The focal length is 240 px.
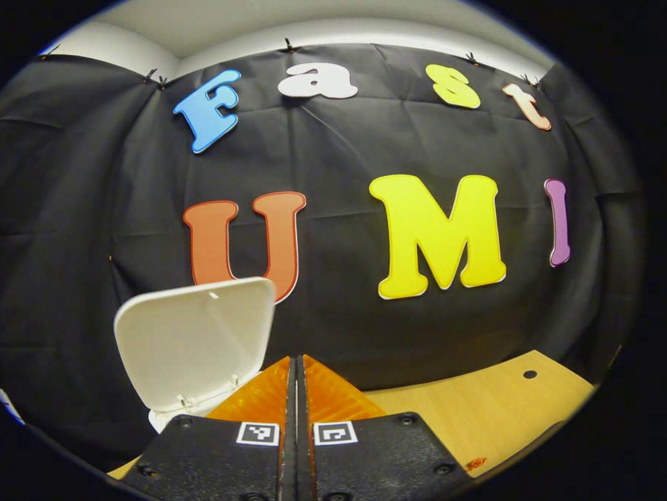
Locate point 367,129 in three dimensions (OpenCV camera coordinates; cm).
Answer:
(9.4, -34.1, 52.0)

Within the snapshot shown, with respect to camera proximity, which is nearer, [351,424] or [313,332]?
[351,424]

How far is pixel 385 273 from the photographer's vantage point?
19.43 inches

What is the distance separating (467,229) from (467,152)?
0.243 meters

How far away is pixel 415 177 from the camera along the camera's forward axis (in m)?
0.504

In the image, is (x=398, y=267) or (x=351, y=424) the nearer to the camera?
(x=351, y=424)

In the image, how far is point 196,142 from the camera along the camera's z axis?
53.2cm

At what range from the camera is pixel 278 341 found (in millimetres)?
487

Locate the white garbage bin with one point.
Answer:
(173,408)

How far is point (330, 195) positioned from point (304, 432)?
49.4 centimetres

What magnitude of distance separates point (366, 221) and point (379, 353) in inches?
13.17

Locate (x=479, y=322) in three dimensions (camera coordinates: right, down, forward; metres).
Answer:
(0.378, 0.198, 0.497)

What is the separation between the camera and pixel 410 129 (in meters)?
0.517

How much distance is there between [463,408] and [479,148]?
0.766 meters

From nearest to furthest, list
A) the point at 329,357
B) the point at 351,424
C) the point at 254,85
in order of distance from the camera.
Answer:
the point at 351,424
the point at 329,357
the point at 254,85

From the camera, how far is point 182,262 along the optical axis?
49.4 centimetres

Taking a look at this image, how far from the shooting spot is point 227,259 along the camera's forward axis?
19.54 inches

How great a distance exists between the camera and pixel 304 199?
511mm
